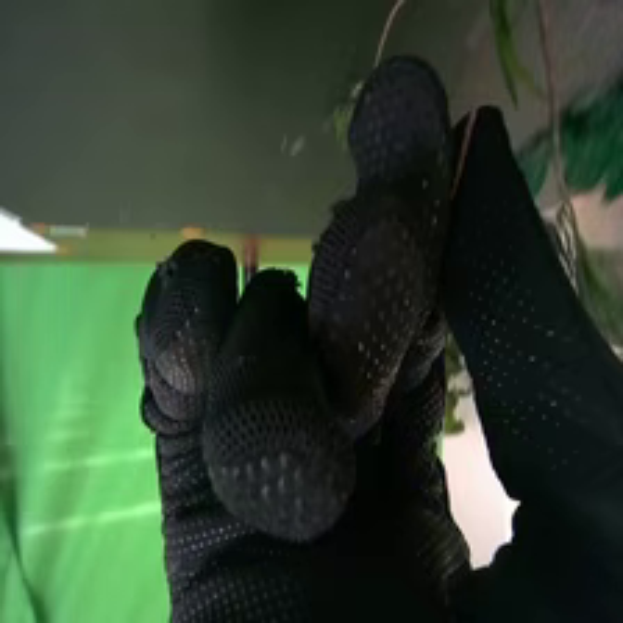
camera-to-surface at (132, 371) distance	109.0 centimeters
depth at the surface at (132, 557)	107.0 centimeters
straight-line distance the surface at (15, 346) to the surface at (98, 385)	26.8 centimeters
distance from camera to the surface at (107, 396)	107.3 centimeters
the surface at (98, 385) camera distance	106.9 centimeters
